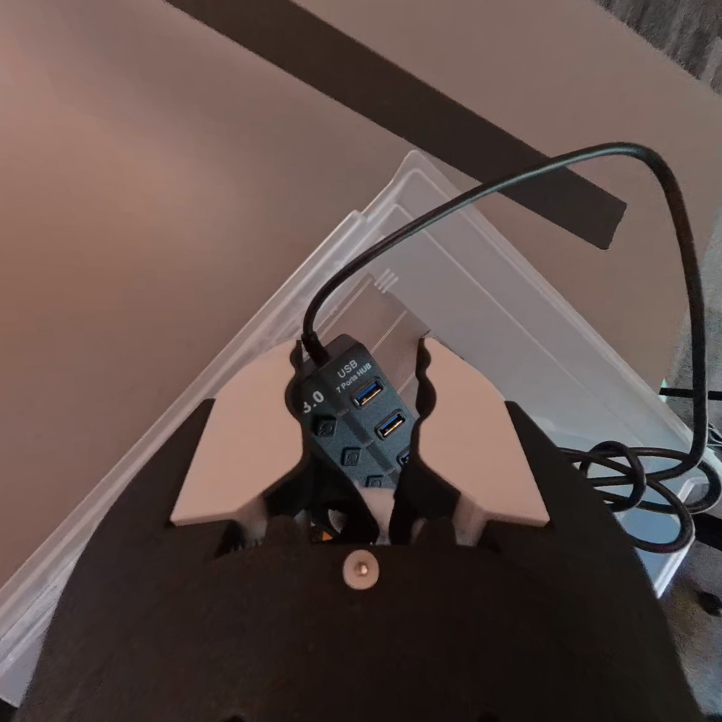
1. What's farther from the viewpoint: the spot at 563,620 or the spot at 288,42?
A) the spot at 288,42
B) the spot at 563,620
A
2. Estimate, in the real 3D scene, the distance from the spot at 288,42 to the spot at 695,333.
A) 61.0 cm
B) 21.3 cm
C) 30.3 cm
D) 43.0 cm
C
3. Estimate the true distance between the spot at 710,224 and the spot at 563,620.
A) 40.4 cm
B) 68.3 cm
A
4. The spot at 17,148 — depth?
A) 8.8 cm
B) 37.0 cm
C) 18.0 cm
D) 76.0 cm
C
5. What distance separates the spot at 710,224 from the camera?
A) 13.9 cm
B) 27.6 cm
B
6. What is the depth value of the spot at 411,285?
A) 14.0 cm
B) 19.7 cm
B
